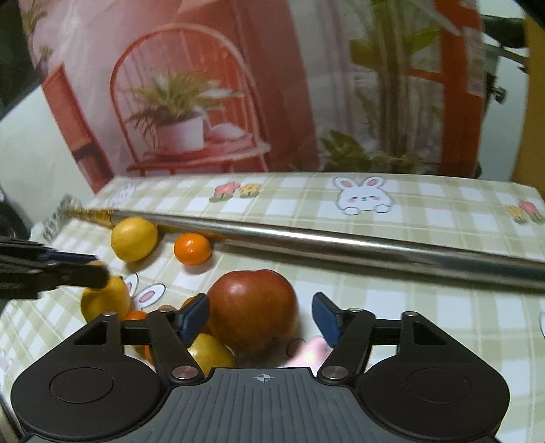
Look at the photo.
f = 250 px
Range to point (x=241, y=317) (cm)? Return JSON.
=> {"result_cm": 16.6}
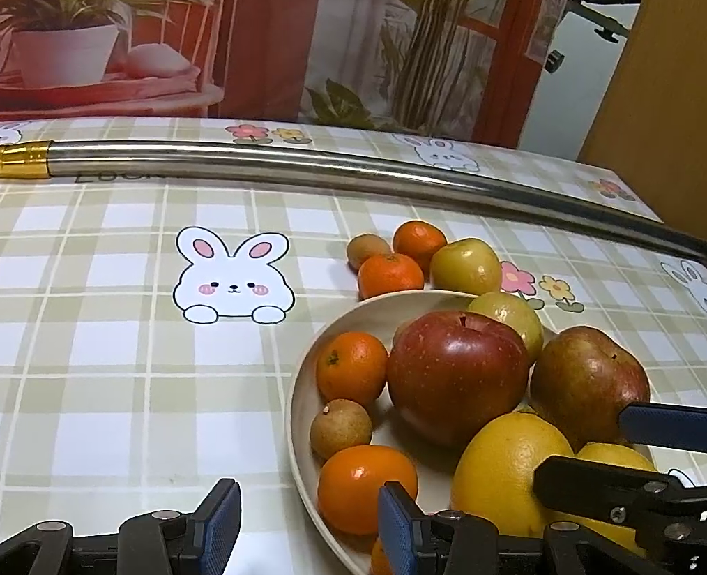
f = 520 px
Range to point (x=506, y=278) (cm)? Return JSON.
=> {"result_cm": 38.1}
